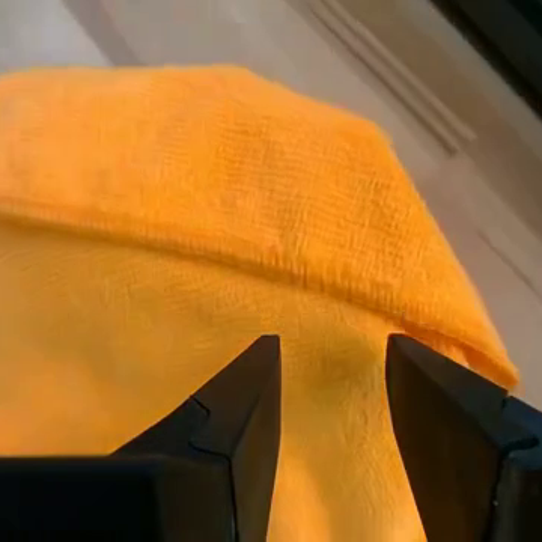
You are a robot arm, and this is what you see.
How far off is the folded orange towel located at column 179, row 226 from the fingertips in each gripper direction?
(A) 3.8 centimeters to the right, then 2.4 centimeters down, then 1.8 centimeters forward
(B) 3.8 centimeters to the left, then 2.4 centimeters up, then 1.8 centimeters forward
(C) 3.8 centimeters to the left, then 2.4 centimeters down, then 1.8 centimeters forward
(D) 3.8 centimeters to the right, then 2.4 centimeters up, then 1.8 centimeters forward
(B) 3.8 centimeters to the left, then 2.4 centimeters up, then 1.8 centimeters forward
